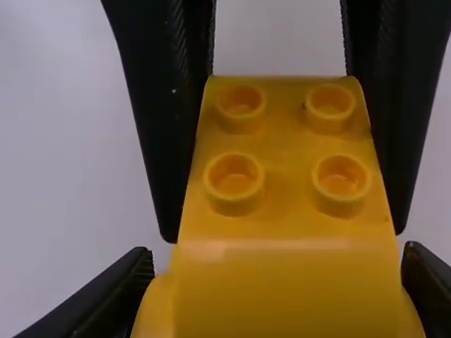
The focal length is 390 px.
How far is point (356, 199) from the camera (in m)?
0.060
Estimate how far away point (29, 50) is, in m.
0.177
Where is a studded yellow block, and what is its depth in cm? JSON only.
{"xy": [285, 263], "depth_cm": 5.6}
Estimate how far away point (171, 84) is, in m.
0.064
